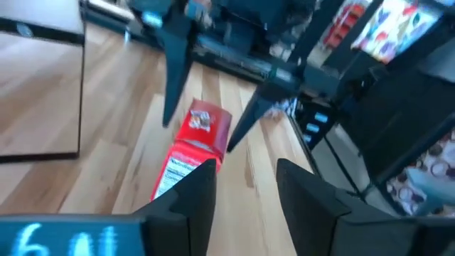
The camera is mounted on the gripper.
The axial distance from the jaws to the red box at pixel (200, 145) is 2.5 inches.
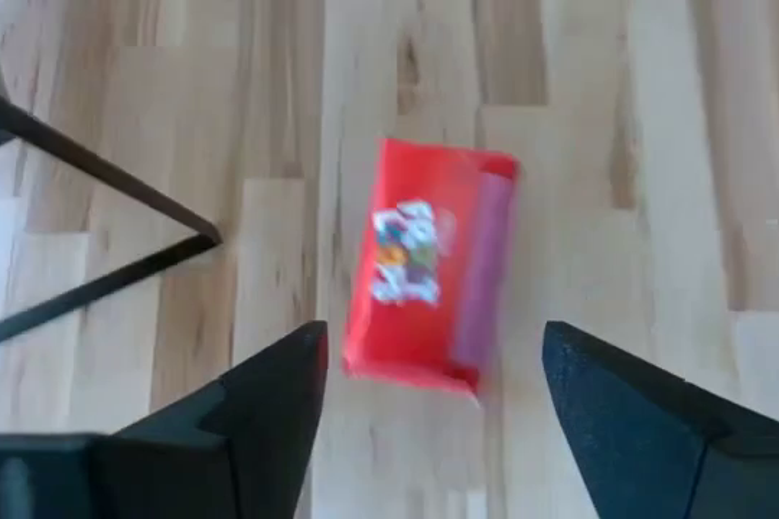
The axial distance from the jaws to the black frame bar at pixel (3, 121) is 1.2 inches.
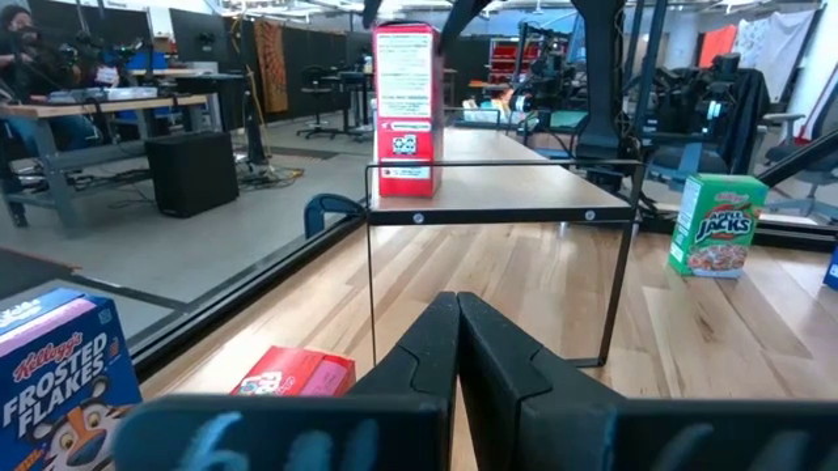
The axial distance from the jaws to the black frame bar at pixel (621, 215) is 8.2 inches.
